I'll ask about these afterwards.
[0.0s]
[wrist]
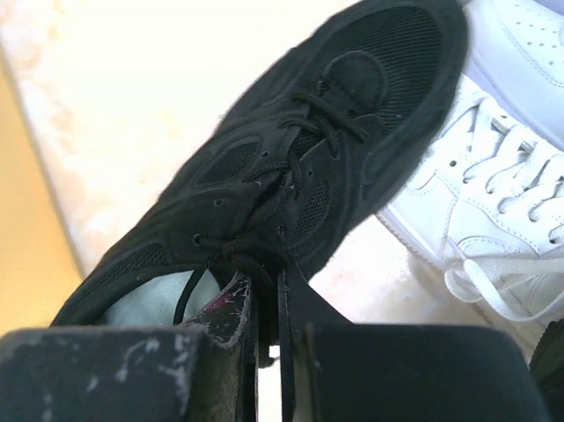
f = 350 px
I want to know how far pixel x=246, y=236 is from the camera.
11.7 cm
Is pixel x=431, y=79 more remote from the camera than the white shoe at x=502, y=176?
no
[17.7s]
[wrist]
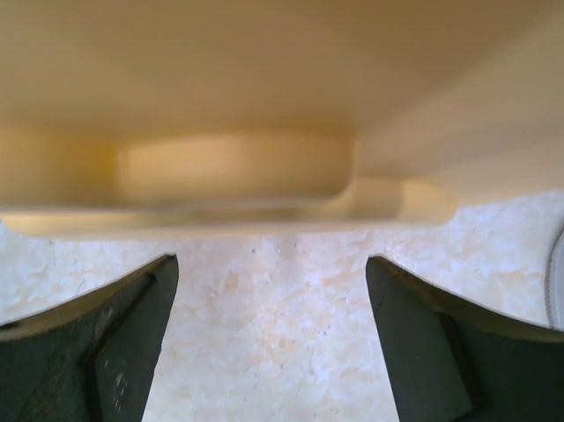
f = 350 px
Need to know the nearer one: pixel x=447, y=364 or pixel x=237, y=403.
pixel x=447, y=364
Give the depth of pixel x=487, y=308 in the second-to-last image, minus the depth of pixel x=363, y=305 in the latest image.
-8.7 cm
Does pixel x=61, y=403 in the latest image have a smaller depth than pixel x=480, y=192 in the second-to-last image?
yes
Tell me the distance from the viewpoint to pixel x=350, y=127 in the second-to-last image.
13.8 cm
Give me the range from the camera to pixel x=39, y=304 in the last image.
37.4 cm
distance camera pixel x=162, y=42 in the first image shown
30.2 cm
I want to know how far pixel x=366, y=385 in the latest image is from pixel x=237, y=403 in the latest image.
13.0 cm
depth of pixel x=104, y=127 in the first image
30.2 cm
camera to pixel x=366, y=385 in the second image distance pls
33.7 cm
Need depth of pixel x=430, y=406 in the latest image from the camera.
8.7 cm
